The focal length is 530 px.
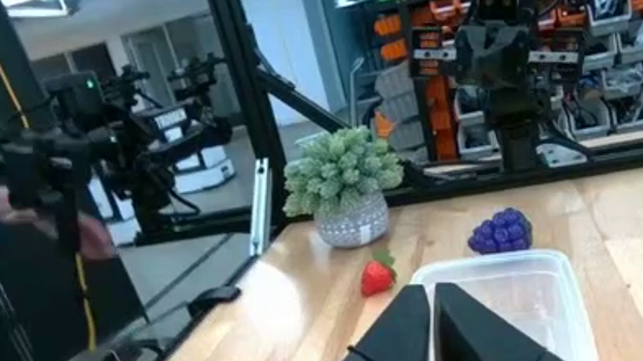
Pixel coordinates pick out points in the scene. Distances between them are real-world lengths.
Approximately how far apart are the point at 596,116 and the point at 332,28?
2.51 meters

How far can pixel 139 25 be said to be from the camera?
482.4 cm

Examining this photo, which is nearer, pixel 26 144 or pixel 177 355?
pixel 177 355

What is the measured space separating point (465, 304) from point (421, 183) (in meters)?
0.69

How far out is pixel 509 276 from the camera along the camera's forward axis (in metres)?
0.41

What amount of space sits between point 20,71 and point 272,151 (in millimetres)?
2265

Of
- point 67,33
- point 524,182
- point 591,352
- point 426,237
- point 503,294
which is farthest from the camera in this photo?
point 67,33

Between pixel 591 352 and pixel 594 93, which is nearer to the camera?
pixel 591 352

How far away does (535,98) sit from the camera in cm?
68.2

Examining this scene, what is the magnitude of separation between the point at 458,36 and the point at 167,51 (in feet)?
15.20

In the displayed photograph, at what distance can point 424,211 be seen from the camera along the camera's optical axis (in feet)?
2.36

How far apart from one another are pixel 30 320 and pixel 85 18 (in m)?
3.17

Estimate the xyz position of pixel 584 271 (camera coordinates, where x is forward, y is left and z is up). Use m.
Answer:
(0.456, -0.240, -0.083)

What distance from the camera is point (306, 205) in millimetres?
637

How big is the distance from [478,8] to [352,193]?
25.1cm

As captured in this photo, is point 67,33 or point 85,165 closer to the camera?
point 85,165

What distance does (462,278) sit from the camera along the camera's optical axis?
42.3cm

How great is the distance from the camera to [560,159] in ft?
2.34

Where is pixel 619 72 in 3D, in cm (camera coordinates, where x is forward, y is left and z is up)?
(244.4, -143.1, 52.1)

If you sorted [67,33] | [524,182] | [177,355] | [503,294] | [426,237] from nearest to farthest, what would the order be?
[503,294] < [177,355] < [426,237] < [524,182] < [67,33]

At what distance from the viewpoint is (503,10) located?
568 mm

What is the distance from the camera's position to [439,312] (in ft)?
0.29

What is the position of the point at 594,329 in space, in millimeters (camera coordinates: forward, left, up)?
(373, -206, -112)
